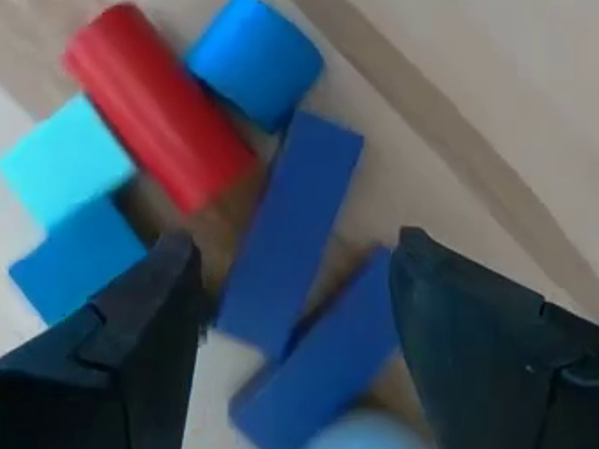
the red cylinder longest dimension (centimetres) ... 6.1
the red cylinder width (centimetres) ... 2.7
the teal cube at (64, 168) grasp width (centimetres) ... 3.5
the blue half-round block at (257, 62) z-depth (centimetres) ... 17.1
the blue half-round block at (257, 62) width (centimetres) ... 3.6
